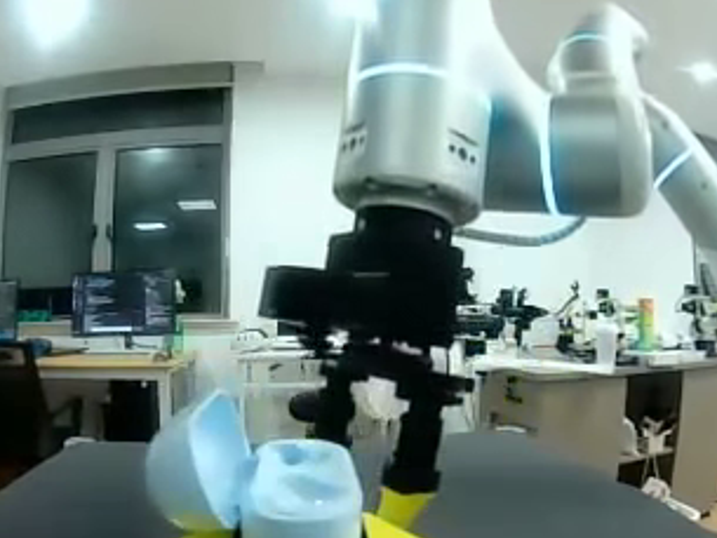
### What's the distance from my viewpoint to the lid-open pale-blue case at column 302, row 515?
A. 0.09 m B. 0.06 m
A.

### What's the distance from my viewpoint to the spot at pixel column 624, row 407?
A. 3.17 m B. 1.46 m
B.

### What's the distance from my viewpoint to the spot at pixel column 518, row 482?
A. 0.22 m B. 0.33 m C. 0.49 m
C.

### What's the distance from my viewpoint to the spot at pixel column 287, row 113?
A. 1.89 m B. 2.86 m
B.

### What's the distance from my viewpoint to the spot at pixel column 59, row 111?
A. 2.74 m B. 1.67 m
A.

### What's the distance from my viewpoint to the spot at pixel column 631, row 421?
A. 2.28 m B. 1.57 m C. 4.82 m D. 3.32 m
B.

